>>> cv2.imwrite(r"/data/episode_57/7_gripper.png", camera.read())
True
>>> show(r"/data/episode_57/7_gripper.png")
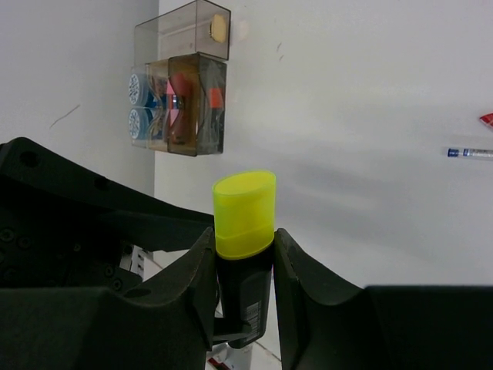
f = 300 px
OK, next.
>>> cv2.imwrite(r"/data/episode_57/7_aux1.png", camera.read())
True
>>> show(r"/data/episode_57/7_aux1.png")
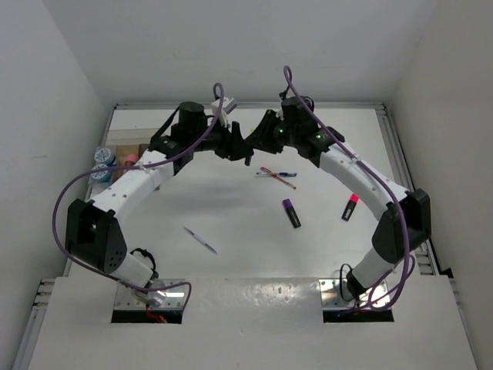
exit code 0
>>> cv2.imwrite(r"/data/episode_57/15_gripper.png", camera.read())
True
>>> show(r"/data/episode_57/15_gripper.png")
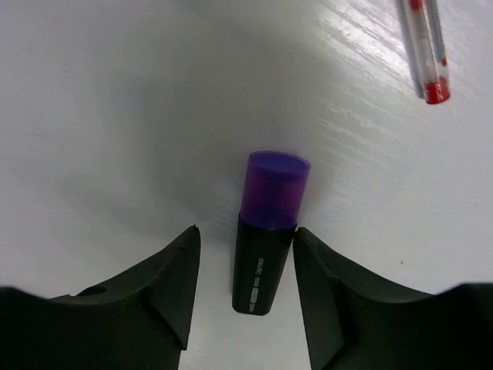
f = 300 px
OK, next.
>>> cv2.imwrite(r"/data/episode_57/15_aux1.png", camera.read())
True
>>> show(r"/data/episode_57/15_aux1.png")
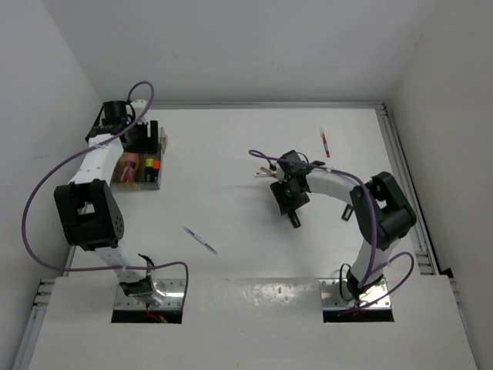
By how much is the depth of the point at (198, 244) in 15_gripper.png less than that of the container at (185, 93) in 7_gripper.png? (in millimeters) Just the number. 386
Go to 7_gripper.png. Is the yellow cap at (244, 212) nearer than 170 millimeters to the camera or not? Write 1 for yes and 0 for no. 1
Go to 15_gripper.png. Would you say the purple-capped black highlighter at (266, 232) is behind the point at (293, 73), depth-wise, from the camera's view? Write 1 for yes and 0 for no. 1
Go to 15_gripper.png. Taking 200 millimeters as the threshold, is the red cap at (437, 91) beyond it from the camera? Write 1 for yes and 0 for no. 0
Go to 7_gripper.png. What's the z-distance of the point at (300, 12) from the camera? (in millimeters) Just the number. 400
